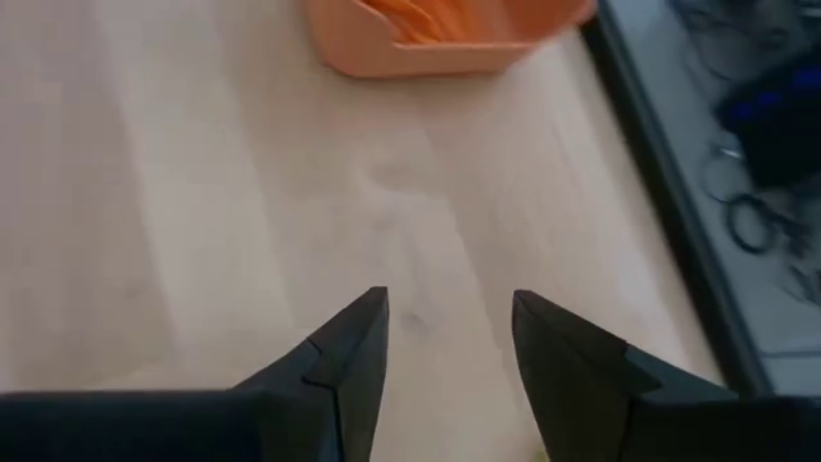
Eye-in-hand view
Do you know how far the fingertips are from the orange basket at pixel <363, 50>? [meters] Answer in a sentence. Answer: The Euclidean distance from the gripper fingertips to the orange basket at pixel <363, 50> is 0.139 m.
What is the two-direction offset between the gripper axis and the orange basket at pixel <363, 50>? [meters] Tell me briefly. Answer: Move 0.034 m to the left and 0.067 m up.
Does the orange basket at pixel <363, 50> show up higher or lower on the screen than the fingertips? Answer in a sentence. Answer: The orange basket at pixel <363, 50> is higher in the image.
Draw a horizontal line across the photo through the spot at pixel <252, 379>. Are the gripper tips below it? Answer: No.
